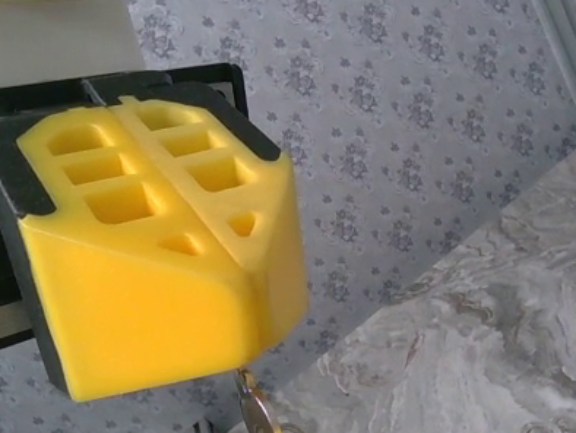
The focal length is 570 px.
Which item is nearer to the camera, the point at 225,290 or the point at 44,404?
the point at 225,290

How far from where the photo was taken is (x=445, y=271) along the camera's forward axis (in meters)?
0.72

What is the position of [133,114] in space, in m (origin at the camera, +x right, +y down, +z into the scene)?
(-0.032, -0.021, 0.122)

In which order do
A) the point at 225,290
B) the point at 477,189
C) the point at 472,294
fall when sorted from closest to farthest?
the point at 225,290, the point at 472,294, the point at 477,189

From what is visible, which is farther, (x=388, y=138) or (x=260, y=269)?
(x=388, y=138)

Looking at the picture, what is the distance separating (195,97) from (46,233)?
5.4 cm

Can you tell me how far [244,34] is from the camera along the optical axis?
70.0cm

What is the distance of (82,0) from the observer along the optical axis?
0.14m

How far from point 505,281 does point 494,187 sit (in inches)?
9.40

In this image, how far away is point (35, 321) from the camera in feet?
0.36

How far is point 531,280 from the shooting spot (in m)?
0.60

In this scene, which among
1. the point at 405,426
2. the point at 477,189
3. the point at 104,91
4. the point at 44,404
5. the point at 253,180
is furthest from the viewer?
the point at 477,189

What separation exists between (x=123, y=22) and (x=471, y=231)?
2.475 feet

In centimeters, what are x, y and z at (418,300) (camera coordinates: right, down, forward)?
(16.4, 10.5, 70.0)

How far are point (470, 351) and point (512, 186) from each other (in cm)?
35.5

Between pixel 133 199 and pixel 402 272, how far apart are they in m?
0.74

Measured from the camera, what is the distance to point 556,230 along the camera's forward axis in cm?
65.0

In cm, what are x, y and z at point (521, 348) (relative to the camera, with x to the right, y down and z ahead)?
(22.6, 12.8, 53.2)

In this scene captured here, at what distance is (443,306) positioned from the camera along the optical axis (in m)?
0.66

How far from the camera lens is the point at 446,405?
1.739 ft

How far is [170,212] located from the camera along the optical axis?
0.316 feet

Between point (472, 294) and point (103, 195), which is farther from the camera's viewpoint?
point (472, 294)

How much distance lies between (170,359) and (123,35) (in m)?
0.10
